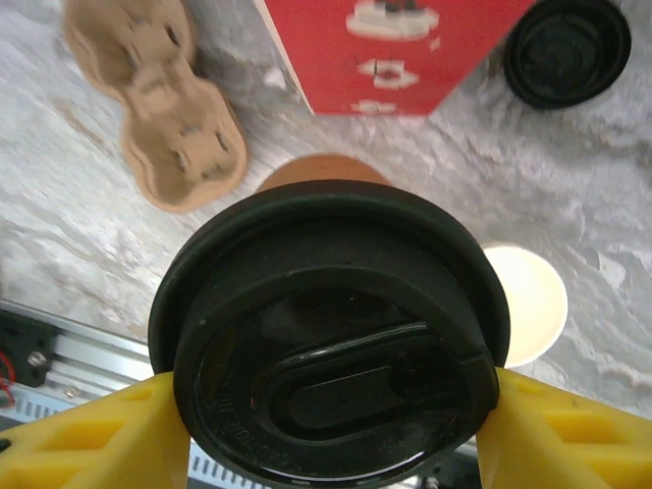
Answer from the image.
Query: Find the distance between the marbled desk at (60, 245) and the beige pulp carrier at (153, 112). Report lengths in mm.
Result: About 185 millimetres, straight-line.
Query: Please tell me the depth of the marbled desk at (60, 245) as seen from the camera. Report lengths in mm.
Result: That's 412 millimetres.
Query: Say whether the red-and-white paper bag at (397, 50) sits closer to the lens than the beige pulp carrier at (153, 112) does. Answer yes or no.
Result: yes
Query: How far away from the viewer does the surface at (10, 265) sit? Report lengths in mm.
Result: Somewhere near 419 millimetres.
